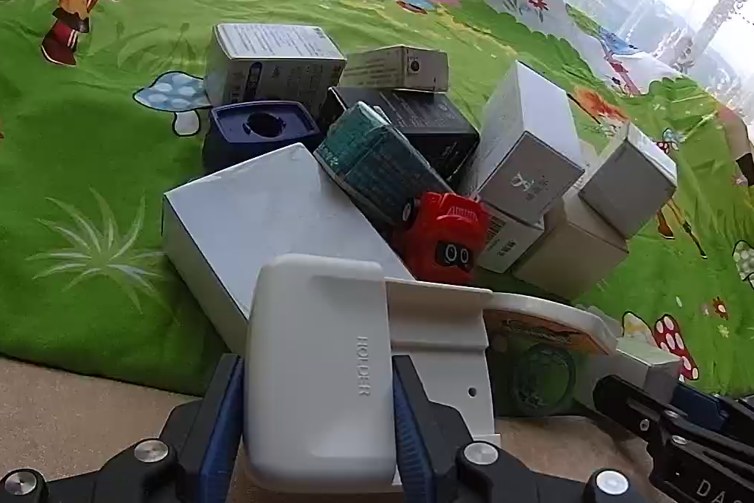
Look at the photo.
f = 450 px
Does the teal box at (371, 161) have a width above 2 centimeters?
Yes.

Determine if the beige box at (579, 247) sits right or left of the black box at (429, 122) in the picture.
right

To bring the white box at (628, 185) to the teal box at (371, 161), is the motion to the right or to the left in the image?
left

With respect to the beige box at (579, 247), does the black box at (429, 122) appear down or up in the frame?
up

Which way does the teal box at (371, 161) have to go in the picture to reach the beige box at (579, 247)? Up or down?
down

